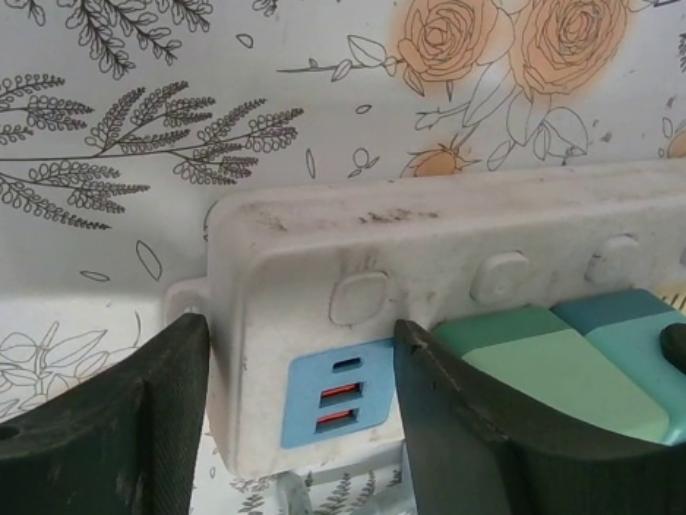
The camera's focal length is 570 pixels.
Range to the spot at pixel (530, 69)? -> 16.5 cm.
Camera distance of the spot at pixel (634, 157)? -> 20.5 cm.
Which is farther away in this picture, the spot at pixel (363, 293) or the spot at pixel (10, 160)? -> The spot at pixel (363, 293).
For the log: distance between the spot at pixel (345, 296) and the spot at pixel (363, 293)? -> 0.5 cm.
What is the depth value of the spot at pixel (345, 296)? -> 13.8 cm.
How far is it from the spot at pixel (171, 202) over to the spot at pixel (10, 160)? -> 3.7 cm.
quick q: the spot at pixel (9, 147) farther from cam than the spot at pixel (171, 202)? True or false? -> False.
